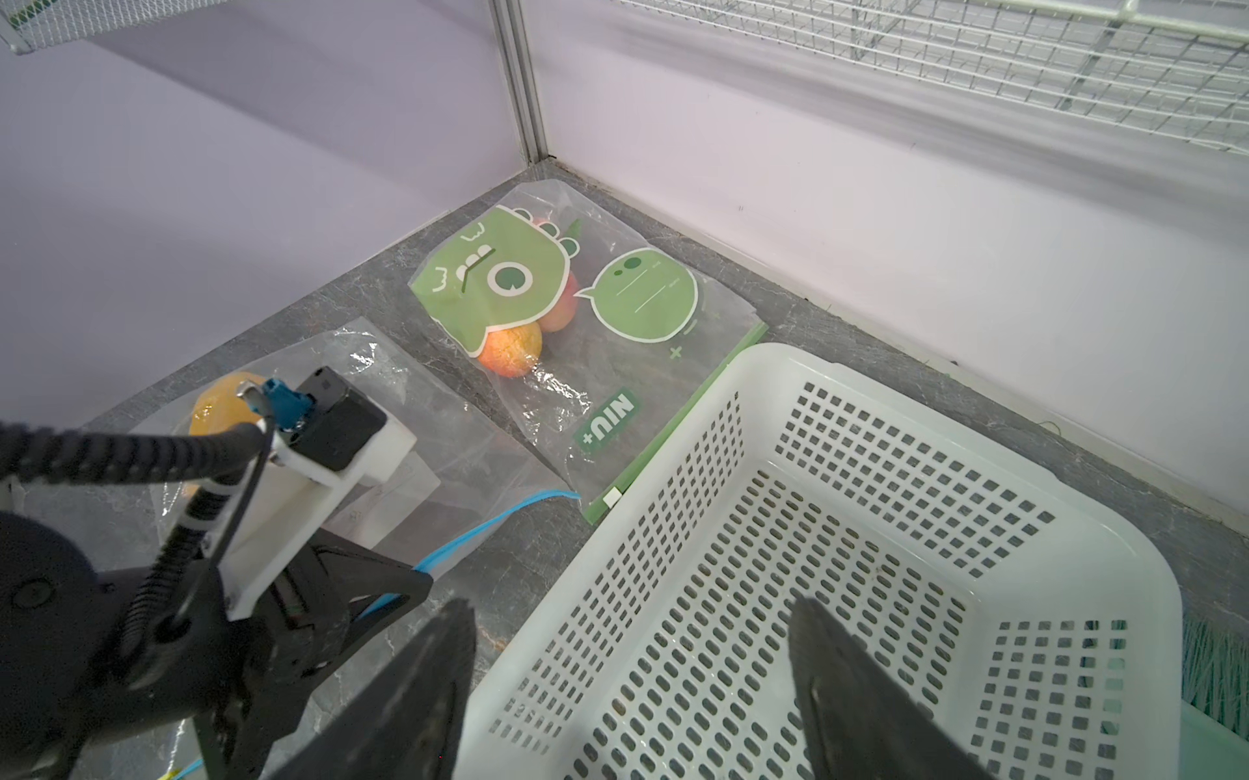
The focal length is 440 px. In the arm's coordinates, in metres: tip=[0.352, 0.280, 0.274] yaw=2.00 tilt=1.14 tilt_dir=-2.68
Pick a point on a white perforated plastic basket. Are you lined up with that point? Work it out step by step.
White perforated plastic basket: at (947, 431)
Spot straight below the gripper: (650, 717)
Error right in the image: about 0.200 m
Error up in the image: about 0.138 m
Image right, in the arm's axes = (cos(yaw), sin(yaw)) = (cos(2.00), sin(2.00)) = (-0.416, 0.909)
Image up, in the arm's axes = (-sin(yaw), cos(yaw)) = (-0.909, -0.416)
Move = error right * image right + error up * image up = 0.200 * (-0.416, 0.909) + 0.138 * (-0.909, -0.416) = (-0.209, 0.124) m
New position = tip + move = (0.352, 0.280) + (-0.209, 0.124) = (0.143, 0.404) m
Length of the move = sqrt((-0.209)^2 + 0.124^2) = 0.243 m
Lined up (within 0.02 m)? 0.243 >= 0.02, so no
